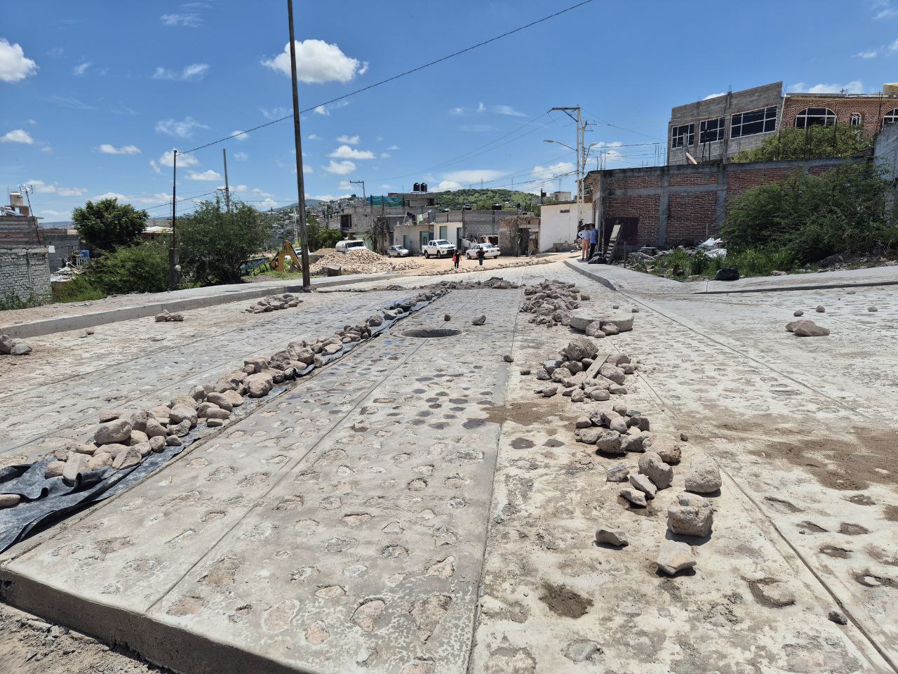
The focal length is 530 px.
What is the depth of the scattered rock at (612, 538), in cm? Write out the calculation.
Endpoints: (595, 535), (628, 540)
Actual size ≈ 14.6 cm
Size in the image = √((628 − 595)² + (540 − 535)²) = 33 px
Depth = focal length × actual size / size in the image = 530 × 14.6 / 33 = 234.5 cm
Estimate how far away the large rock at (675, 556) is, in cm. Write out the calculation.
Endpoints: (655, 562), (696, 562)
Actual size ≈ 16.5 cm
Size in the image = 696 − 655 = 41 px
Depth = focal length × actual size / size in the image = 530 × 16.5 / 41 = 213.3 cm
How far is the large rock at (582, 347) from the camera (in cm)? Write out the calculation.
Endpoints: (562, 352), (598, 348)
Actual size ≈ 37.4 cm
Size in the image = √((598 − 562)² + (352 − 348)²) = 36 px
Depth = focal length × actual size / size in the image = 530 × 37.4 / 36 = 550.6 cm
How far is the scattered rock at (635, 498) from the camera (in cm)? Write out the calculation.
Endpoints: (619, 493), (647, 503)
Actual size ≈ 14.9 cm
Size in the image = √((647 − 619)² + (503 − 493)²) = 30 px
Depth = focal length × actual size / size in the image = 530 × 14.9 / 30 = 263.2 cm
